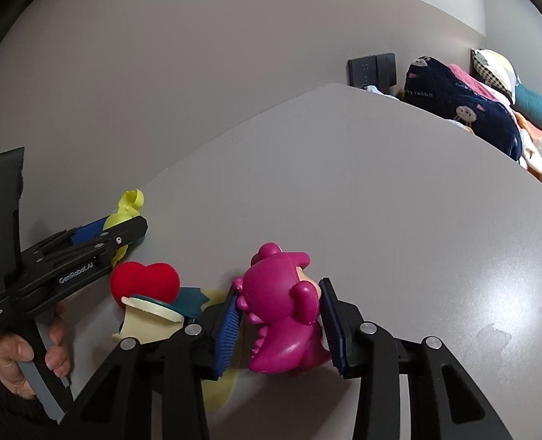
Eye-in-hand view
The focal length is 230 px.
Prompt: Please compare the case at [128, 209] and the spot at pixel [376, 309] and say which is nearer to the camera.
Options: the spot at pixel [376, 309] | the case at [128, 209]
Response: the spot at pixel [376, 309]

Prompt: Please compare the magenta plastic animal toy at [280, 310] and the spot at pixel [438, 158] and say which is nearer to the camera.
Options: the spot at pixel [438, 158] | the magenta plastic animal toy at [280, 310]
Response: the magenta plastic animal toy at [280, 310]

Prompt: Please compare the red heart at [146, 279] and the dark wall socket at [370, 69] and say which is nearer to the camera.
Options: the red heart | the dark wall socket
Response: the red heart

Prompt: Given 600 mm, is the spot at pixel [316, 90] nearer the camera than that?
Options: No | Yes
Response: Yes

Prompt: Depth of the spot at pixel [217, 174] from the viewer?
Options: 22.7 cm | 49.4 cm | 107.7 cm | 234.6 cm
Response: 22.7 cm

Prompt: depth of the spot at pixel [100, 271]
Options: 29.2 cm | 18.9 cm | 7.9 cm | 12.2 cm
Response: 12.2 cm

